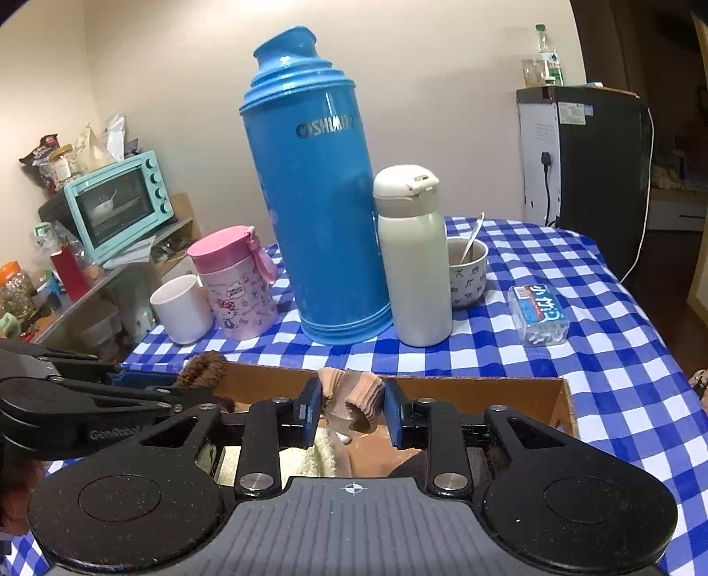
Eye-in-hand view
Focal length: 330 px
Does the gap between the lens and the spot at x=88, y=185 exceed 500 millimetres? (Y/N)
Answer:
Y
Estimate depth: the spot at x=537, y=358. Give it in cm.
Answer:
29.9 centimetres
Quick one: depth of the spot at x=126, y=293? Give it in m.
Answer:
0.956 metres
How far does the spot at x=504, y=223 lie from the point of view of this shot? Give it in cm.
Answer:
60.2 centimetres
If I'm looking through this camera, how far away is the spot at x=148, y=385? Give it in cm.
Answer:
20.3 centimetres
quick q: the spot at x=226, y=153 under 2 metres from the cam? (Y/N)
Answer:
Y
